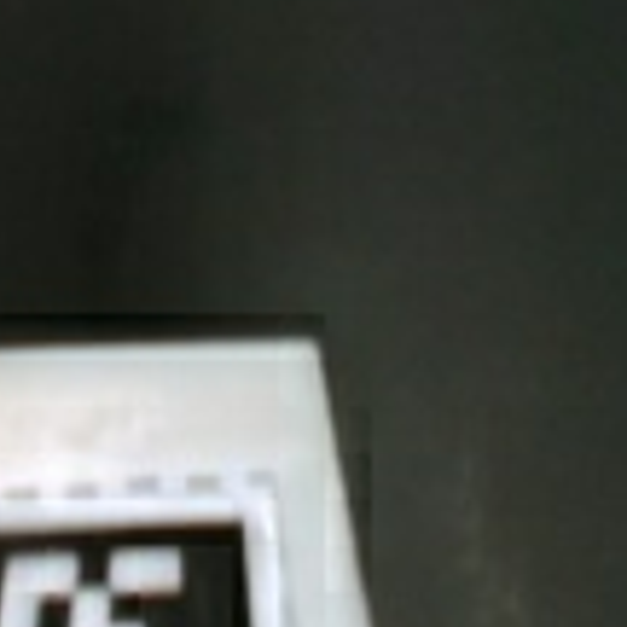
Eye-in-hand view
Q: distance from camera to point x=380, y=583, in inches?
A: Its depth is about 5.9 in.
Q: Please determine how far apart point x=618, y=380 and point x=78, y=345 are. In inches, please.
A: Somewhere around 3.2 in.
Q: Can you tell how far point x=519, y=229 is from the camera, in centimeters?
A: Roughly 14.0 cm from the viewpoint.
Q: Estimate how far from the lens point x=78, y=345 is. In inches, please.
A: It's about 5.3 in away.
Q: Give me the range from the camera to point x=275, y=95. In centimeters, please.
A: Somewhere near 13.0 cm.
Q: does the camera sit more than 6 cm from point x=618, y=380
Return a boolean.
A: True
